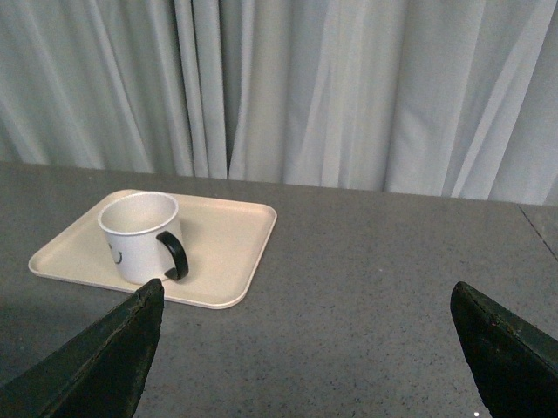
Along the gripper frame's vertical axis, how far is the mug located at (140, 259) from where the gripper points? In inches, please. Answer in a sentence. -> The TCP, moving up or down in the tool frame to center on the mug located at (140, 259), needs to go 7.3 in down.
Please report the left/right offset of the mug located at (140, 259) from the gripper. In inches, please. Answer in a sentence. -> The side offset from the fingertips to the mug located at (140, 259) works out to 6.9 in left.
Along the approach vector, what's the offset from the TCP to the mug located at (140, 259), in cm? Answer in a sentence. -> In the pointing direction, the distance still to close between the jaws and the mug located at (140, 259) is 25.6 cm.
